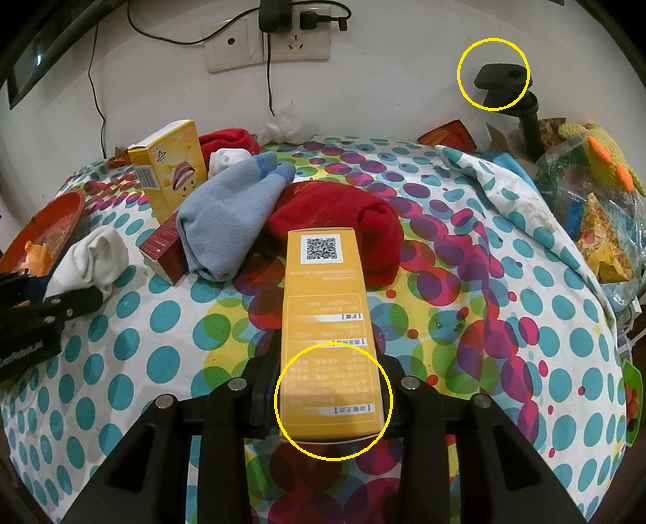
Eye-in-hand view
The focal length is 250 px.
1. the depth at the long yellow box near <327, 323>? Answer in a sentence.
The depth is 8.1 centimetres.
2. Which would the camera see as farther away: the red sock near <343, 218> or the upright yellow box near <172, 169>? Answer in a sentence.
The upright yellow box is deeper.
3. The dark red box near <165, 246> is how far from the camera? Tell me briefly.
13.7 centimetres from the camera.
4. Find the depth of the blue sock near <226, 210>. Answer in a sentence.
It's roughly 13.5 centimetres from the lens.
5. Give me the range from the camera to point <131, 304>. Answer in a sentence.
I'd say 14.2 centimetres.
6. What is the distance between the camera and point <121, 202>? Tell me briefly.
Looks like 23.4 centimetres.
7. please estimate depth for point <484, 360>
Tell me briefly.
11.3 centimetres.
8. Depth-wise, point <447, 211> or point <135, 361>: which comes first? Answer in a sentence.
It looks like point <135, 361> is nearer.
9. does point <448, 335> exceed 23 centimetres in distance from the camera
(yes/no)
No.
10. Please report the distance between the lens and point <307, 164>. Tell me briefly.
25.4 centimetres from the camera.
